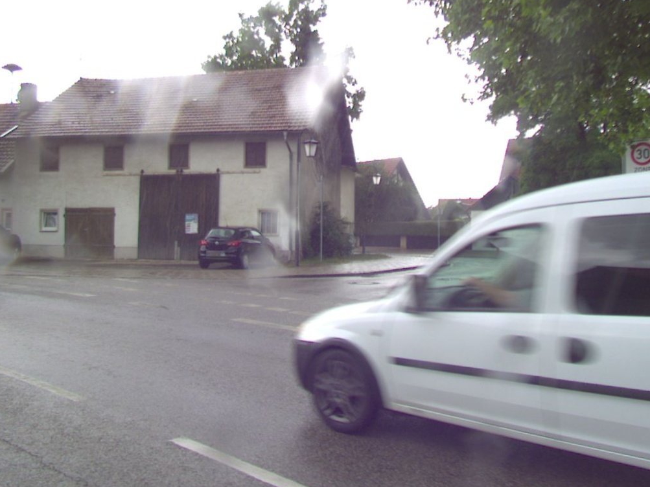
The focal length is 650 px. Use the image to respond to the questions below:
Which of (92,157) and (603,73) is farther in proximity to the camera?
(92,157)

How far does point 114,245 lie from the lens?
27.7 metres

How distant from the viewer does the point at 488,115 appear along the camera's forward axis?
3774 centimetres

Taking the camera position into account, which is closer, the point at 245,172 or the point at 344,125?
the point at 245,172

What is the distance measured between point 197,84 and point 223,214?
829 cm

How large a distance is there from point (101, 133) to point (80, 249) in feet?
16.5

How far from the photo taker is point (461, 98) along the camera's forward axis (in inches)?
582

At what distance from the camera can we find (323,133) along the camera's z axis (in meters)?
30.7

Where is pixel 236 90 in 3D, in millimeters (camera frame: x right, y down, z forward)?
(-4209, -7043, 30343)

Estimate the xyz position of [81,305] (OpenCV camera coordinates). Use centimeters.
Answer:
(-450, 112, 1184)

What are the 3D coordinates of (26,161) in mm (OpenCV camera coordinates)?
(-13445, -3587, 28608)

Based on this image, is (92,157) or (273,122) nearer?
(273,122)

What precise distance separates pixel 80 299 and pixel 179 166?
49.3 ft

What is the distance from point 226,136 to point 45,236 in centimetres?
969

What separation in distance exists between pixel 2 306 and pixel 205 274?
8.42 metres

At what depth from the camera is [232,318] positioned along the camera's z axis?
10400mm

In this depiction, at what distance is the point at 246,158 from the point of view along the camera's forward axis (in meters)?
26.6

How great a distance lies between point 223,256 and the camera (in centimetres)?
2159

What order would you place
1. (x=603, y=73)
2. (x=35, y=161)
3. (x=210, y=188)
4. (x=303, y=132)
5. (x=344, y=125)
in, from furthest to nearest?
1. (x=344, y=125)
2. (x=35, y=161)
3. (x=210, y=188)
4. (x=303, y=132)
5. (x=603, y=73)

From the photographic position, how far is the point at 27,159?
2856 centimetres

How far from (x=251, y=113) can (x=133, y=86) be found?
869cm

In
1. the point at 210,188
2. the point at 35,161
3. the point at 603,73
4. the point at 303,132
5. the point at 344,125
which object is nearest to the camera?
the point at 603,73

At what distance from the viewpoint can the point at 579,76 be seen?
11.9 metres
